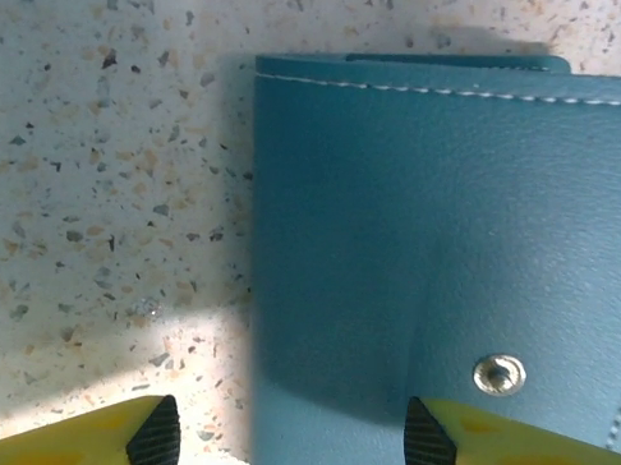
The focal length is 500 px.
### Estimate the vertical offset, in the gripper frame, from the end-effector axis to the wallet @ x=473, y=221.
Go 1.5 inches up.

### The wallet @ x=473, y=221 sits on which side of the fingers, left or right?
Right!

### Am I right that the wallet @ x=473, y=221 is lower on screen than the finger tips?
No.

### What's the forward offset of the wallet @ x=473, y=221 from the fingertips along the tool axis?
Close to 0.3 inches.

